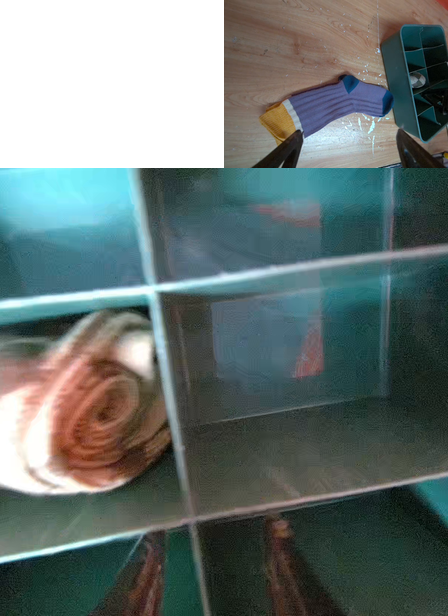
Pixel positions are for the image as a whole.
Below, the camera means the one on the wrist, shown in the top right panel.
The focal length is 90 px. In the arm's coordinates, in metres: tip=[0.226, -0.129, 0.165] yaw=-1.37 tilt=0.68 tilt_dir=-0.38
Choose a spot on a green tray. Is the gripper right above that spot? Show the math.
Green tray: pixel (399, 89)
Going straight down, the gripper lands at: (321, 108)
Error right in the picture ≈ 0.218 m
Error up in the picture ≈ 0.041 m
Picture right, in the arm's axes = (cos(yaw), sin(yaw)) = (cos(-1.37), sin(-1.37)) = (0.199, -0.980)
Picture up, in the arm's axes = (-sin(yaw), cos(yaw)) = (0.980, 0.199)
Move = error right * picture right + error up * picture up = 0.218 * (0.199, -0.980) + 0.041 * (0.980, 0.199) = (0.084, -0.205) m
Goal = tip + move = (0.226, -0.129) + (0.084, -0.205) = (0.310, -0.334) m
Distance to move = sqrt(0.084^2 + (-0.205)^2) = 0.222 m
Lined up (within 0.02 m)? 0.222 >= 0.02, so no
